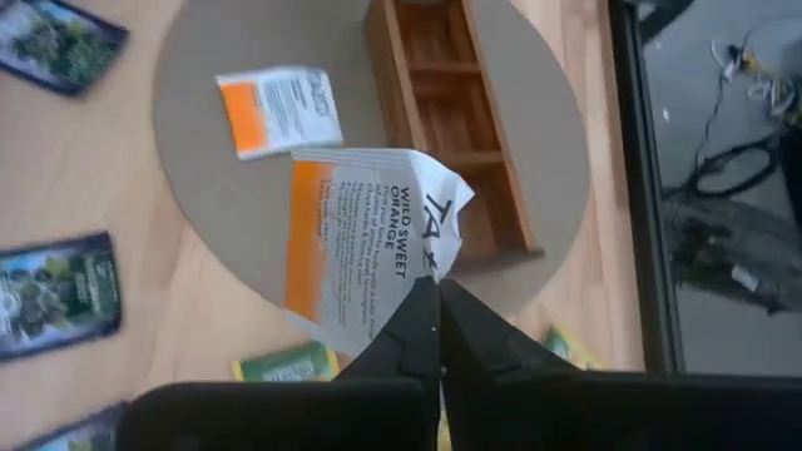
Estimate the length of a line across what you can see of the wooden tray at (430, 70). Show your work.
Actual size ~ 8.9 cm
Opposite edges: (389, 145), (497, 113)
Apparent size = sqrt((497 - 389)**2 + (145 - 113)**2) = 113 px
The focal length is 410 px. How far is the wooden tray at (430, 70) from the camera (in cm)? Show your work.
Depth = focal length * actual size / apparent size = 410 * 8.9 / 113 = 32.3 cm
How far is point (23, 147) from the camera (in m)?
0.258
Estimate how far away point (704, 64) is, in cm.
190.3
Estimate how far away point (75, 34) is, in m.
0.283
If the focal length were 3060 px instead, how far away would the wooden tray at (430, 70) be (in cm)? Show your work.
Depth = focal length * actual size / apparent size = 3060 * 8.9 / 113 = 241.0 cm
